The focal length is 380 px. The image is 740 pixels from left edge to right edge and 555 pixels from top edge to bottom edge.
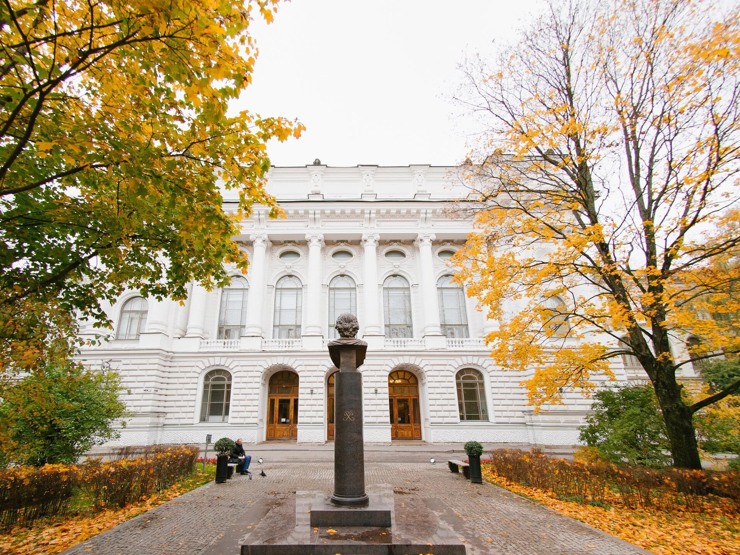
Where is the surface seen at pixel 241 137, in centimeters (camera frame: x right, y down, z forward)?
(-188, -203, 538)

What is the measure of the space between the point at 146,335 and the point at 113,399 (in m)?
11.6

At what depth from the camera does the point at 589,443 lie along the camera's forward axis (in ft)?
41.9

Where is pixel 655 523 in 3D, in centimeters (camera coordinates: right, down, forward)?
(513, 448, 730)

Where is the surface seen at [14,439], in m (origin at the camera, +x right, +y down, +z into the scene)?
(-9.40, 4.28, 9.33)

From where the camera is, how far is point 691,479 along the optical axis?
8563 millimetres

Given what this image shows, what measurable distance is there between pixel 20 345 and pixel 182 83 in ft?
11.9

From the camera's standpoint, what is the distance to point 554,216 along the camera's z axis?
445 inches

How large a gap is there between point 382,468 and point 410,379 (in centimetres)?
1123

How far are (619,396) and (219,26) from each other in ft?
47.5

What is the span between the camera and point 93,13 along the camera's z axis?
401 cm

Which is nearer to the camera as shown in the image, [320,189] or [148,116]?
[148,116]

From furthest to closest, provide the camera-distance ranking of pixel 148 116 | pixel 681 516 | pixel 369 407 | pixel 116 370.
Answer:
pixel 369 407
pixel 116 370
pixel 681 516
pixel 148 116

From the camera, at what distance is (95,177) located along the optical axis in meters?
5.39

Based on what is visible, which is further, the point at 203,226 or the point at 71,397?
the point at 71,397

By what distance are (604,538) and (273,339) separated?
2012 centimetres

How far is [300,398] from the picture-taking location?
2201 cm

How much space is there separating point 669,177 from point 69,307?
524 inches

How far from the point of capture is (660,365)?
33.8 ft

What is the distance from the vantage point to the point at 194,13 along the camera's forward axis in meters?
4.23

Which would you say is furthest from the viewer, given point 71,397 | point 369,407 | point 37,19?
point 369,407

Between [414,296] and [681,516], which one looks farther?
[414,296]

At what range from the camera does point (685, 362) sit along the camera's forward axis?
8.65 m
